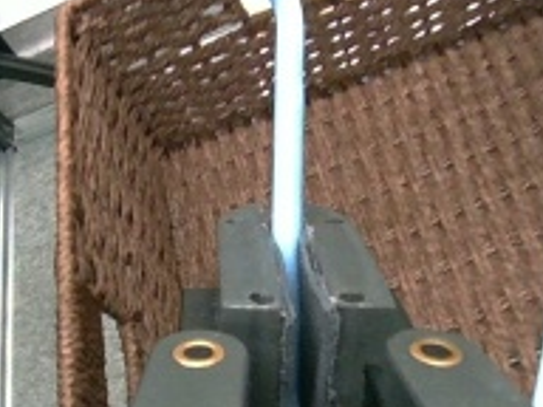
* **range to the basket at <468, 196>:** 12.3 in
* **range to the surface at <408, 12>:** 13.6 in
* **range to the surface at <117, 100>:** 12.7 in
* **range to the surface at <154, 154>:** 14.1 in
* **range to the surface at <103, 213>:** 10.0 in
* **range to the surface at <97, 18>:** 11.7 in
